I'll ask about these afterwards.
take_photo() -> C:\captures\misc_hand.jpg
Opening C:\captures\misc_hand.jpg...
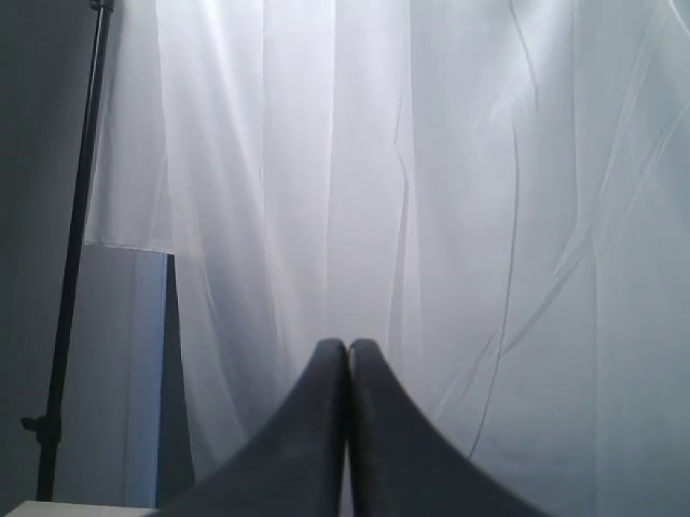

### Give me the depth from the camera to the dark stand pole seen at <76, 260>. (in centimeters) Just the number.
80

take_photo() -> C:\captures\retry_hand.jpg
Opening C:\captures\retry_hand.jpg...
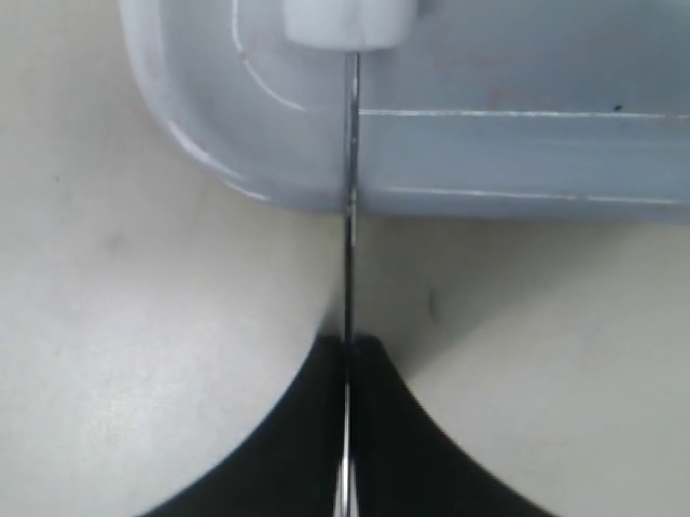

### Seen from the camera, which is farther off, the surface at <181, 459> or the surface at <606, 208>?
surface at <181, 459>

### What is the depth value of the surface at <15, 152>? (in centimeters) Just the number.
10

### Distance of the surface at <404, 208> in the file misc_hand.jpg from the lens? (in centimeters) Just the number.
84

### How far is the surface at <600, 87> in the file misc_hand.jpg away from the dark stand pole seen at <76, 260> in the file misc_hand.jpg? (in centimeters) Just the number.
84

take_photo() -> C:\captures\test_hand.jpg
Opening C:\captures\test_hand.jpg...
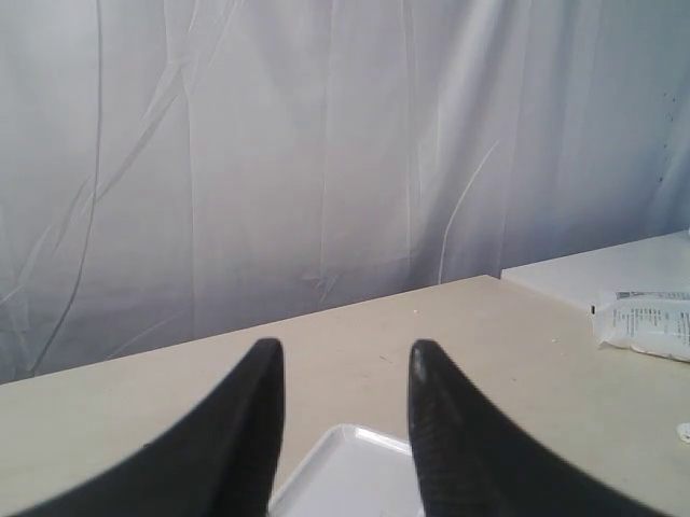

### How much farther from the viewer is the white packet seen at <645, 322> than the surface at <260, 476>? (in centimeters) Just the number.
70

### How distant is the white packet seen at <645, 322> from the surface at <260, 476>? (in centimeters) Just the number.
85

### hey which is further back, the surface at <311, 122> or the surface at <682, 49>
surface at <682, 49>

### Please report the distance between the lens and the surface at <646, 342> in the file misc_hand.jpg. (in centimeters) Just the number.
80

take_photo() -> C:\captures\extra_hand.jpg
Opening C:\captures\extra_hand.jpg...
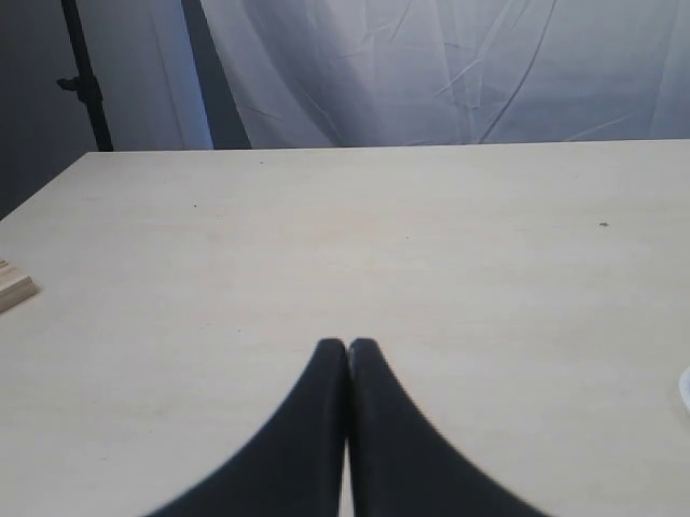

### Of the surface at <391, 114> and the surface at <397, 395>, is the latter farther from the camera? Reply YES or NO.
NO

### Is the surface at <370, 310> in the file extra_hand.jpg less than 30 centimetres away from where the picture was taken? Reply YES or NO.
NO

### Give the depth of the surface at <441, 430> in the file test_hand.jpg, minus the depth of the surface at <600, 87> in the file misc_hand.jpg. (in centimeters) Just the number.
-73

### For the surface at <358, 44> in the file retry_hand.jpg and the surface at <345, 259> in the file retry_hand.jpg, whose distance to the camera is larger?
surface at <345, 259> in the file retry_hand.jpg

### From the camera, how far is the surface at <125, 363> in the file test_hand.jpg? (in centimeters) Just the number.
72

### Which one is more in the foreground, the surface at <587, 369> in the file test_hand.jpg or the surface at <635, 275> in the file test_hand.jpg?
surface at <587, 369> in the file test_hand.jpg

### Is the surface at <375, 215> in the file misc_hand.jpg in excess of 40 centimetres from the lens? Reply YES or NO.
YES

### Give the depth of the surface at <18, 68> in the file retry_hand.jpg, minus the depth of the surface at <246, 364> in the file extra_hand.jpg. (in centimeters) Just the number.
-27

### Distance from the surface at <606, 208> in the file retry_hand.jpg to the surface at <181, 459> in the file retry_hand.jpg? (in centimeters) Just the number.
11

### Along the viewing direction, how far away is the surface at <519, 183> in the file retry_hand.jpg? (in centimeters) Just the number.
10

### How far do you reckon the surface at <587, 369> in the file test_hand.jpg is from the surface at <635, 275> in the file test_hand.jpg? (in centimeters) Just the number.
44

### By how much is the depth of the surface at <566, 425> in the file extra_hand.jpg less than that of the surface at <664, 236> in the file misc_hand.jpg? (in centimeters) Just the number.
49

